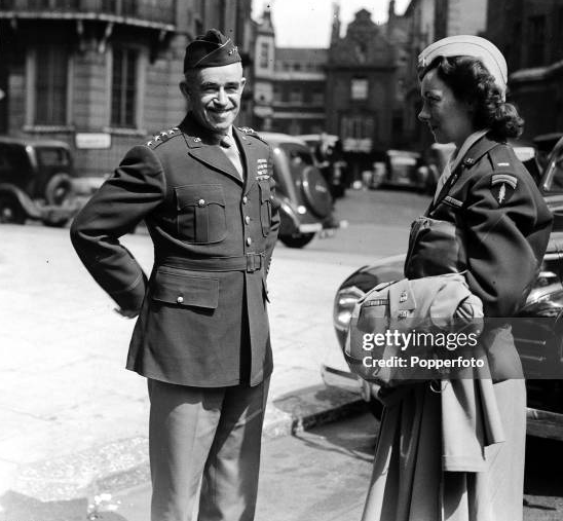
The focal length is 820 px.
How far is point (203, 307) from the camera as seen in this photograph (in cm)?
243

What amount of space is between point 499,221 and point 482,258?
0.09 metres

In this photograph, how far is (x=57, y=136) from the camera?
44.6 ft

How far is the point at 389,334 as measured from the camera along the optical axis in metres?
2.03

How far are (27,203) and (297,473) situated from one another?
40.1 feet

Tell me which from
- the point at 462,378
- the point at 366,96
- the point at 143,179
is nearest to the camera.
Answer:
the point at 462,378

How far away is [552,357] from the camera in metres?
3.23

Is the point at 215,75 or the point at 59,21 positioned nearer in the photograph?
the point at 215,75

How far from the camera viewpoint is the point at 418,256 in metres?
2.01

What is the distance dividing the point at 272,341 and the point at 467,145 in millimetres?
4259

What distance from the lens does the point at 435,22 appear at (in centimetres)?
644

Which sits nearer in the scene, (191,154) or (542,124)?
(191,154)

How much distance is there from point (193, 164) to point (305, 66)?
11.6 feet

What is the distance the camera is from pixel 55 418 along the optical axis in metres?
4.32

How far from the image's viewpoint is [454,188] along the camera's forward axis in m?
1.97

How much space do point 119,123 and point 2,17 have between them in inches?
117

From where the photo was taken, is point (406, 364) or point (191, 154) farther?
point (191, 154)

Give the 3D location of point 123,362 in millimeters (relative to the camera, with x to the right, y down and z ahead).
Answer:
(-1048, 676, 5489)

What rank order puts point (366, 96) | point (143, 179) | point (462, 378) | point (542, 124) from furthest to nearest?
point (366, 96)
point (542, 124)
point (143, 179)
point (462, 378)

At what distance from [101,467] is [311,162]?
870cm

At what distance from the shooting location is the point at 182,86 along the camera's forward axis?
8.28 ft

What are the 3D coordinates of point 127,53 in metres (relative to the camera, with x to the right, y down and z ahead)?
(-2.12, -2.85, 11.34)

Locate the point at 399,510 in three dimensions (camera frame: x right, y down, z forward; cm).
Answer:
(29, 63, 206)
